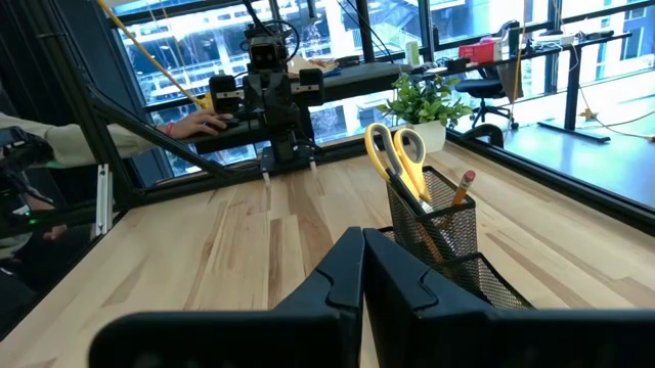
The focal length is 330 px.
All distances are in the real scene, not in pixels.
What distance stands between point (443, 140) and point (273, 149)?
1.205ft

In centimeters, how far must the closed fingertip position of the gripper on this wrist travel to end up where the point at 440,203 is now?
24.3

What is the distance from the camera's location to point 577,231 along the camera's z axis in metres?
0.37

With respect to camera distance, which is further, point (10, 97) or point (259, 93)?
point (10, 97)

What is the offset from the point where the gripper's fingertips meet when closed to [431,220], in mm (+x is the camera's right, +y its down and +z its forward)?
(75, 13, 184)

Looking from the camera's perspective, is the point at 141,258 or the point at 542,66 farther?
the point at 542,66

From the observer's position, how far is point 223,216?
0.59 meters

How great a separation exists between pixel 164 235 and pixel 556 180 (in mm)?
617

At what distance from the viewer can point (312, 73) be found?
57.6 centimetres

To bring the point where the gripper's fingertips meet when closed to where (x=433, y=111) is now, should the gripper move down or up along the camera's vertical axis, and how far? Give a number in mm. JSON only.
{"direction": "up", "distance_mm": 154}

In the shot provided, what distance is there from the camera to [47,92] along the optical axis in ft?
6.24

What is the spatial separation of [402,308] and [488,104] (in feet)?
12.99

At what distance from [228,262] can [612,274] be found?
42.5 centimetres

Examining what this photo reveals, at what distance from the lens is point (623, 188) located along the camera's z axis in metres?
1.95

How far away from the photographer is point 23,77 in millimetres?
1819

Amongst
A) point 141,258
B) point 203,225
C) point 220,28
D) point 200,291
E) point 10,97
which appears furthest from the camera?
point 220,28

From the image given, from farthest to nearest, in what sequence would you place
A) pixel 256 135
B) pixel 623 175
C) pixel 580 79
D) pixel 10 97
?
1. pixel 580 79
2. pixel 623 175
3. pixel 10 97
4. pixel 256 135

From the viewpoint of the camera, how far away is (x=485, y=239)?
1.273 feet

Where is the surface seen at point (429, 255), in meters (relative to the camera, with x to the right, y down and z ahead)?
(0.090, 0.067, 0.314)

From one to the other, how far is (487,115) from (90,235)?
145.64 inches

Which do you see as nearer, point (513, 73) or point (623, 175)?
point (623, 175)

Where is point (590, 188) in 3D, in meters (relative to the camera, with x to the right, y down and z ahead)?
(0.327, 0.006, 0.422)

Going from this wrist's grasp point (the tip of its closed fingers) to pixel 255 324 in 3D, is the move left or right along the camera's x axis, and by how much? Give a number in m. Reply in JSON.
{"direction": "left", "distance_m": 0.019}

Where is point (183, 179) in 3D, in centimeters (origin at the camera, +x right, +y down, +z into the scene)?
(-35.1, -1.1, 76.9)

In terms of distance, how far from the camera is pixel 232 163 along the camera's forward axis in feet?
2.76

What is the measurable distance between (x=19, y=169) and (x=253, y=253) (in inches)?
24.41

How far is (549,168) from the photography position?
498 millimetres
